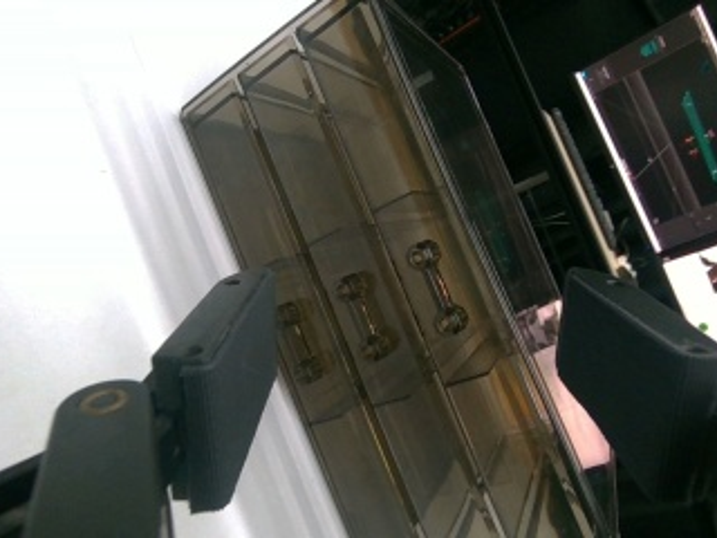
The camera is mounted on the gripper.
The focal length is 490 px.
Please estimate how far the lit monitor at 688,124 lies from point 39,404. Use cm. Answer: 173.9
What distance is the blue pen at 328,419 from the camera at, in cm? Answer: not found
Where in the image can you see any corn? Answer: no corn visible
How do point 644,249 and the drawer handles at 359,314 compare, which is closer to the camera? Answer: drawer handles at 359,314
